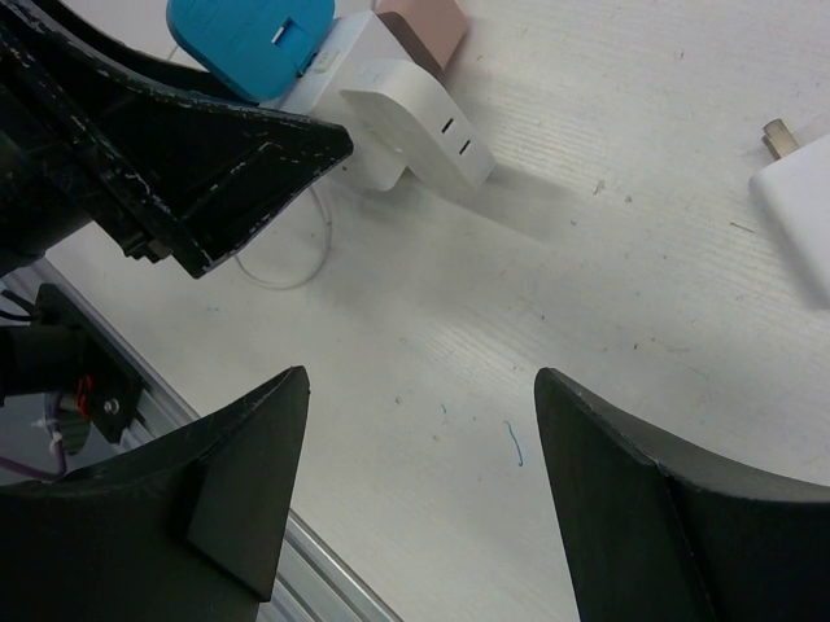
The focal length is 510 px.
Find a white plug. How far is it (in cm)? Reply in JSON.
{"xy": [398, 100], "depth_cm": 19.4}
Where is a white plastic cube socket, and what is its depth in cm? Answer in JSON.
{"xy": [791, 188], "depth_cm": 17.7}
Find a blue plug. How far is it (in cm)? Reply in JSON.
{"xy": [254, 44], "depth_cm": 21.8}
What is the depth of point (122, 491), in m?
0.061
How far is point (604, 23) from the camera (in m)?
0.241
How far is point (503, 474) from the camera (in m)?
0.267
